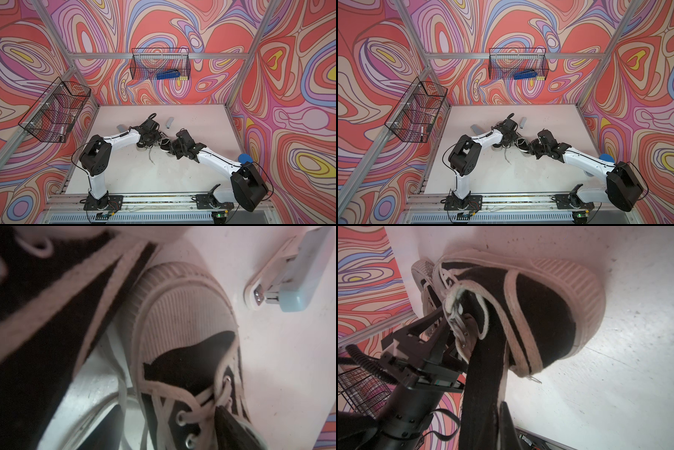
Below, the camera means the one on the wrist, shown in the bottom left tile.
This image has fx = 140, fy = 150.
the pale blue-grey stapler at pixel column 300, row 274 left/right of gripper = right
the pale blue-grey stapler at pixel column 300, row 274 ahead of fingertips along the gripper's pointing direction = 68 millimetres
